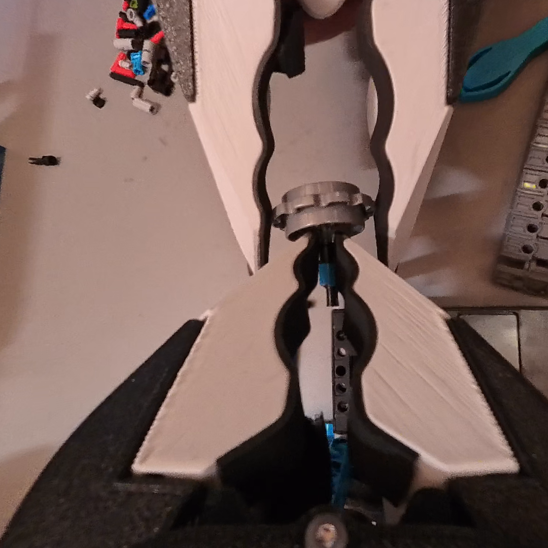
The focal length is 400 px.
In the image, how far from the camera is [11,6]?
0.385 metres

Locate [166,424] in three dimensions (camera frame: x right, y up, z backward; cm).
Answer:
(-1.8, -2.7, -7.4)

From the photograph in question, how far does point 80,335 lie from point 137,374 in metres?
0.236

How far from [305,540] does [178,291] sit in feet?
0.749

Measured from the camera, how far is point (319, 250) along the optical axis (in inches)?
5.52

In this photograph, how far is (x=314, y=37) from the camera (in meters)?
0.179

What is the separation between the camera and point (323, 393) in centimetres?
21.8

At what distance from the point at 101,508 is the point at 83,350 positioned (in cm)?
25.3

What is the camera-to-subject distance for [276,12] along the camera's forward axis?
11.9cm

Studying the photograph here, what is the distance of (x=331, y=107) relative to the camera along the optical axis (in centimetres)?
24.4

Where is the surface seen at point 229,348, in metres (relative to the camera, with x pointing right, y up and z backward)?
(-0.009, -0.016, -0.089)

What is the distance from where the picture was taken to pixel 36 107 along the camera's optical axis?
351 mm

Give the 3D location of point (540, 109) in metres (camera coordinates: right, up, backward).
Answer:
(0.135, 0.083, -0.183)

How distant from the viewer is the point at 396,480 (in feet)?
0.221

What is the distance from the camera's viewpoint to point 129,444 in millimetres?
71
